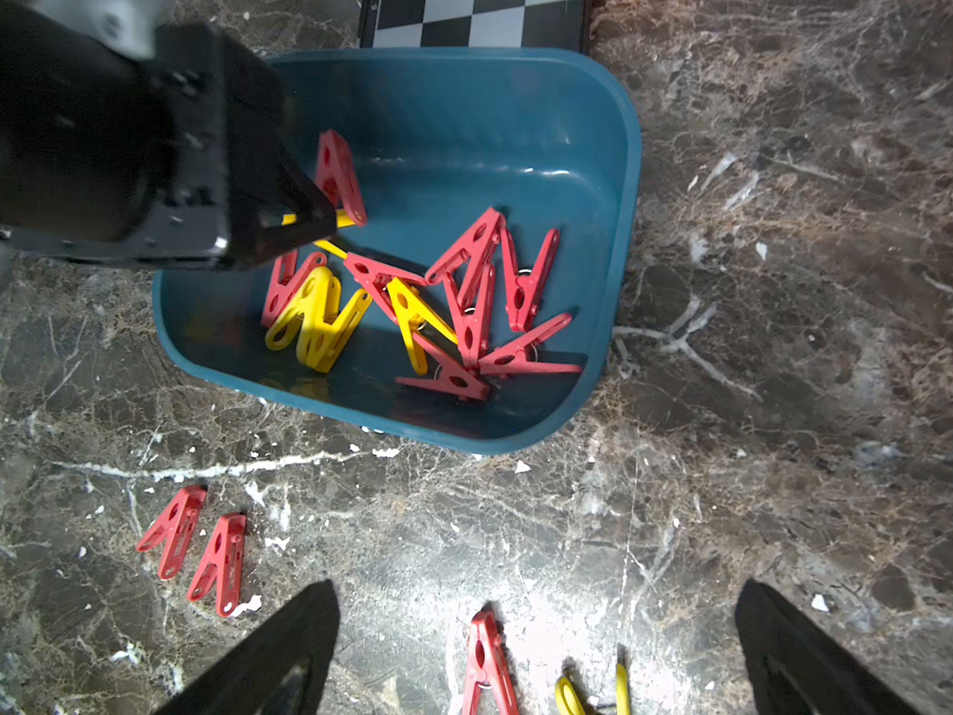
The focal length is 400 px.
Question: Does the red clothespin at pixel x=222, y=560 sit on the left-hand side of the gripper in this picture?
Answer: Yes.

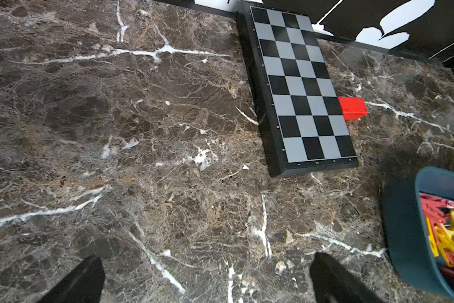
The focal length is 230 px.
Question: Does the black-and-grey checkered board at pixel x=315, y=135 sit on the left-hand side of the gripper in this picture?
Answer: No.

